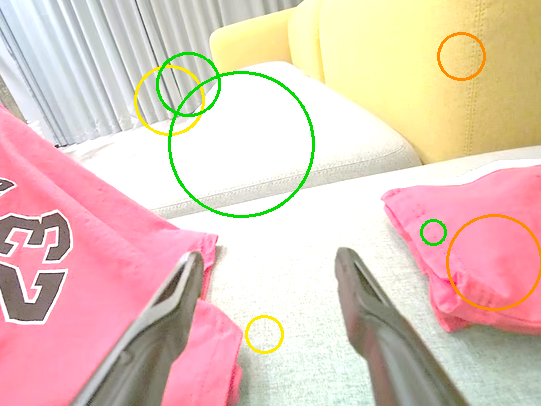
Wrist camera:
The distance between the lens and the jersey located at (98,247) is 0.25 m.
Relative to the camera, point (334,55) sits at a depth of 1.21 m.
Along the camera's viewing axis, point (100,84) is 3.44 m out.
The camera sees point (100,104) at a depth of 3.52 m.
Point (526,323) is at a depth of 0.15 m.
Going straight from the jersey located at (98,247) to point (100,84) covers 3.80 m.
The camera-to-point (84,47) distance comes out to 3.29 m.
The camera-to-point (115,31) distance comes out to 3.25 m.
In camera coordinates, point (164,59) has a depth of 3.38 m.
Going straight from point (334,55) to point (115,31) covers 2.90 m.
